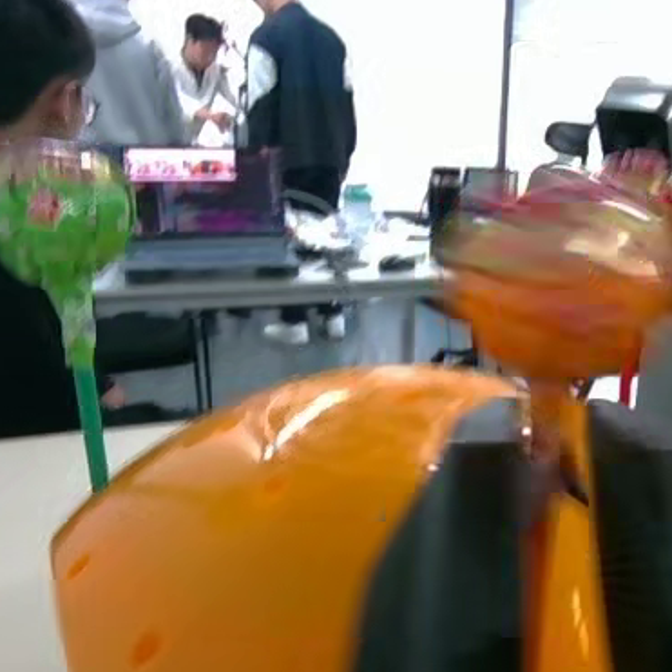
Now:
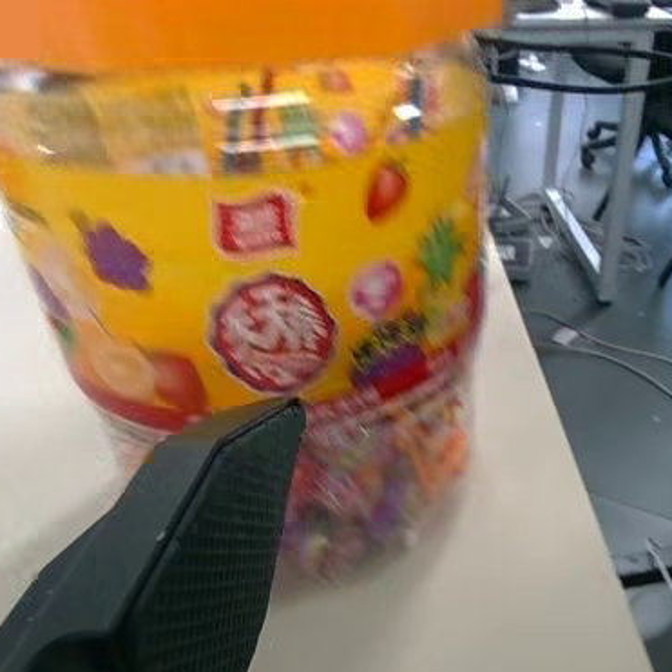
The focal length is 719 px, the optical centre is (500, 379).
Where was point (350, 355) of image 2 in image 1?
out of view
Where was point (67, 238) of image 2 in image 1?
out of view
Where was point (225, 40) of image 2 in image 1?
out of view
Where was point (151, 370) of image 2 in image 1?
out of view
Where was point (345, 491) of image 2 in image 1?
out of view
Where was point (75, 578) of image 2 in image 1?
on the gripper
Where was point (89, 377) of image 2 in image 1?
out of view
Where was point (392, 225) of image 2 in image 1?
out of view
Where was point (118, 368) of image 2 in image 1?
out of view
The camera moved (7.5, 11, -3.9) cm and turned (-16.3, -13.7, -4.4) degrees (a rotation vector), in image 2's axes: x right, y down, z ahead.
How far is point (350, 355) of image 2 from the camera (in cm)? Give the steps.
In image 1: out of view, so can't triangulate
Depth ~ 17.5 cm
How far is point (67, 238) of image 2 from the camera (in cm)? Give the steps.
In image 1: out of view, so can't triangulate
Depth ~ 15.0 cm
